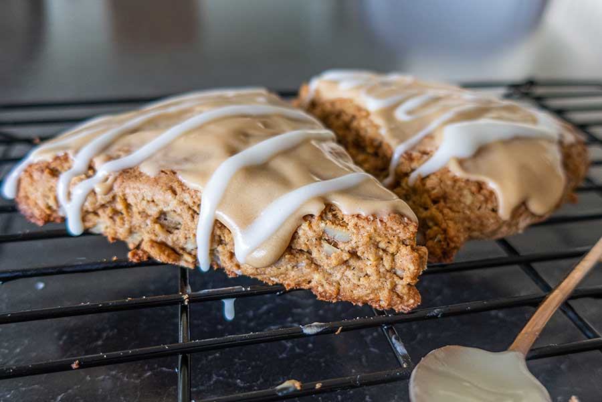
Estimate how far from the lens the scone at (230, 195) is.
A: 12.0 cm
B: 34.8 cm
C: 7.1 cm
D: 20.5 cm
D
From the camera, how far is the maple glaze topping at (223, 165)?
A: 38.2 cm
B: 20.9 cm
B
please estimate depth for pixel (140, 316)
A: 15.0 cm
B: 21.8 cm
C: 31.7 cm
B
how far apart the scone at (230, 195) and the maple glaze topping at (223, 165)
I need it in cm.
0.9 cm
